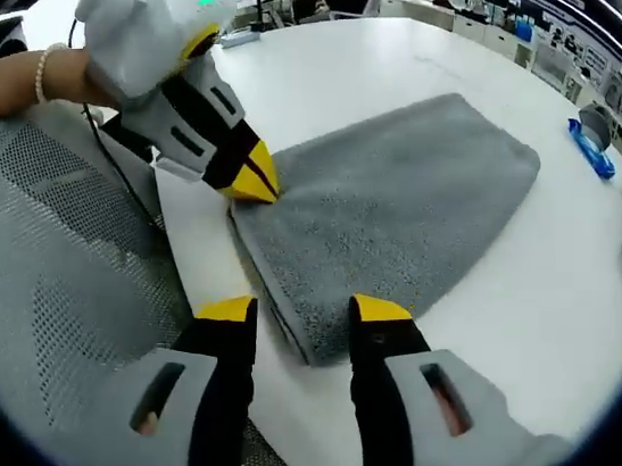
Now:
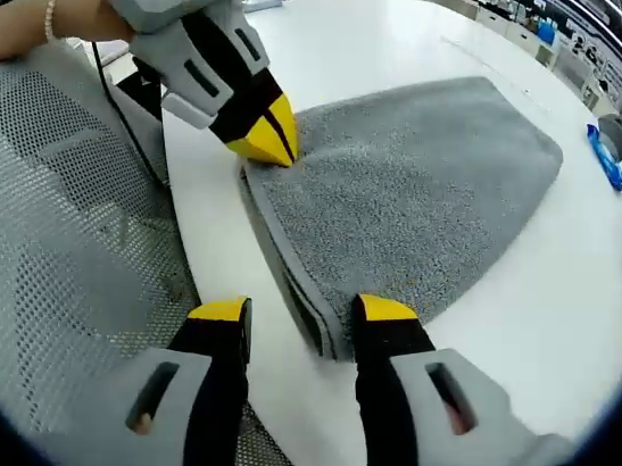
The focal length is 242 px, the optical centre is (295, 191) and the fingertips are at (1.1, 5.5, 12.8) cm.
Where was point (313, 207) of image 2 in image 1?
[292, 238]
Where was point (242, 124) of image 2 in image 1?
[228, 175]
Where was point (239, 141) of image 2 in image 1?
[226, 188]
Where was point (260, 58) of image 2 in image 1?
[236, 111]
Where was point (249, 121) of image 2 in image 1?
[233, 171]
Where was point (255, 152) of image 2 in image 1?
[240, 195]
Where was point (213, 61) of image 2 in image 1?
[194, 123]
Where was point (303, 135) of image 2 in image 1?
[279, 176]
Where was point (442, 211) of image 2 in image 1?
[409, 235]
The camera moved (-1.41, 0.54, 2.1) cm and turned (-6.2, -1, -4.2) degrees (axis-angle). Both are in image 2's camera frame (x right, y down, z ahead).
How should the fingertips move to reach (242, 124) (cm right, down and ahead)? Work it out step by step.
Same point in image 1: (228, 175)
Lens distortion: too large to triangulate
Depth ≈ 13.6 cm
Right of the camera ≈ -3.1 cm
Down from the camera ≈ -4.0 cm
Offset = (right, down, depth) - fingertips = (-3.1, -4.0, 13.6) - (1.1, 5.5, 12.8) = (-4.2, -9.5, 0.8) cm
Would the fingertips close on that exact spot? no
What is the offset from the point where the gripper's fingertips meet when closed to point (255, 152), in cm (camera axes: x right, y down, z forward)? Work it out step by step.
Same point in image 1: (240, 195)
Lens distortion: small
Corrected for the turn = (240, 195) rotated by (6.2, 1, 4.2) degrees = (245, 165)
Disparity in y = 165 - 152 = 13 px
Pixels from centre = 165 - 191 = -26 px
Depth = (focal length * move down - pixels from centre * move ahead) / disparity = (242 * 0.54 - (-26) * 2.1) / 13 = (130.68 - (-54.6)) / 13 = 185.28 / 13 = 14.3 cm
Right of the camera = (x - centre x) * depth / focal length = (255 - 295) * 14.3 / 242 = -2.4 cm
Down from the camera = (y - centre y) * depth / focal length = (152 - 191) * 14.3 / 242 = -2.3 cm
Offset = (right, down, depth) - fingertips = (-2.4, -2.3, 14.3) - (1.1, 5.5, 12.8) = (-3.5, -7.8, 1.5) cm
Would the fingertips close on that exact spot? no
